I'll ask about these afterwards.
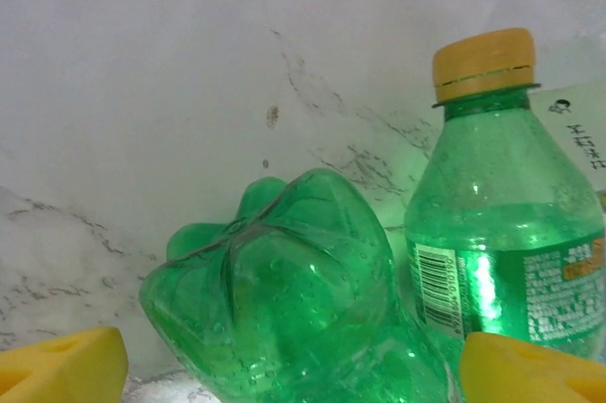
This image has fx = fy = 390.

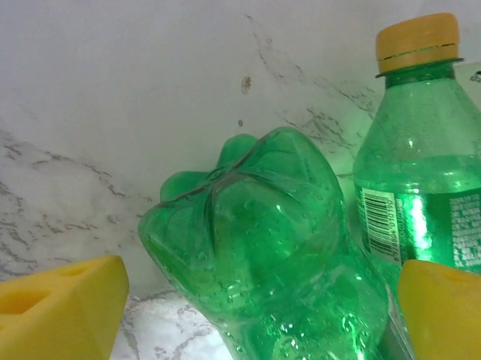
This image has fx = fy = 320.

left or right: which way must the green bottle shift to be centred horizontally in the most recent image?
left
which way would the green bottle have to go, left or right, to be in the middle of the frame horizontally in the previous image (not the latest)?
left
